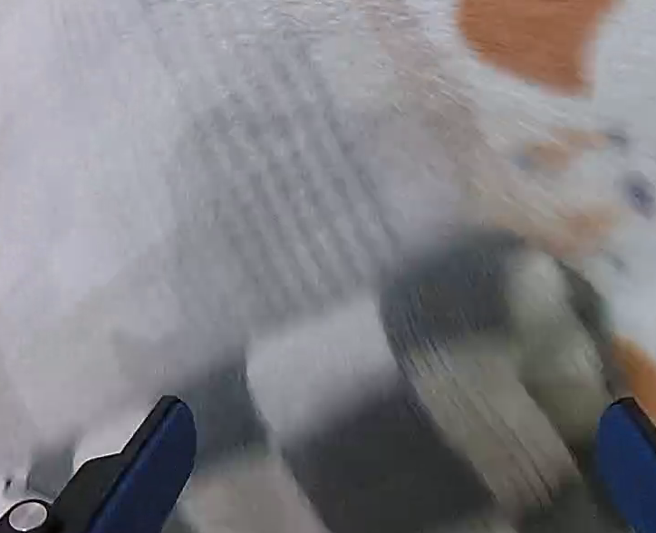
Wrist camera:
### Which is closer: point <449, 65>, point <235, 479>?
Point <449, 65>.

### Is point <309, 241> farther from the camera than point <638, 52>? Return a boolean.
True

### point <341, 96> vs point <55, 365>, which is further away
Point <55, 365>.

### How far does the camera sit from point <167, 92>?
About 5.9 inches.

